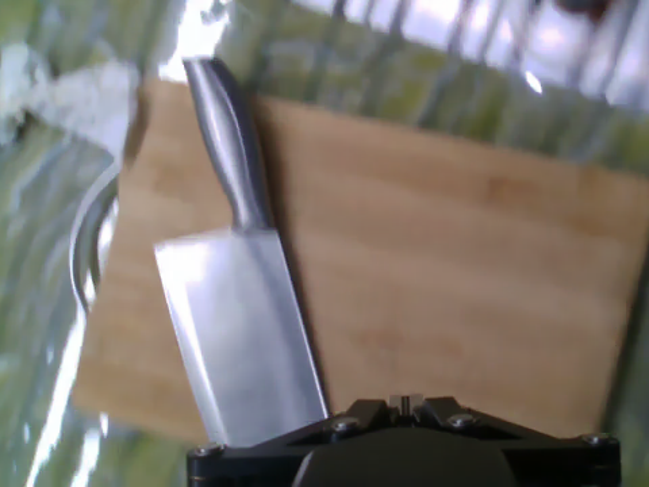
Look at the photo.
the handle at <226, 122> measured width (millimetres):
31
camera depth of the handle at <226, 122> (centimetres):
36.5
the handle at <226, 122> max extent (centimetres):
10.7
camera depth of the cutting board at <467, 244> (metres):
0.374
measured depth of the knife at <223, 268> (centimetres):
38.3
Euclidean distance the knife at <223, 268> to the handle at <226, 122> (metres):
0.090
